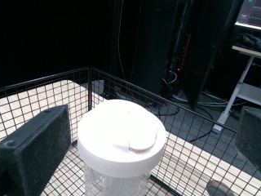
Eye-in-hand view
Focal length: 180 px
[INFO] the white lid seen at 122,136 range from camera: 0.5 feet.
[INFO] the point at 117,37 range from camera: 4.8 feet.
[INFO] the point at 132,160 range from camera: 0.5 feet.
[INFO] the point at 139,43 range from camera: 5.1 feet.
[INFO] the point at 223,106 range from camera: 6.1 feet.
[INFO] the point at 120,25 range from camera: 4.8 feet.
[INFO] camera proximity the point at 215,69 vs the point at 146,149: The point at 146,149.
[INFO] d(the point at 117,37, the white lid seen at 122,136): 4.7 feet.
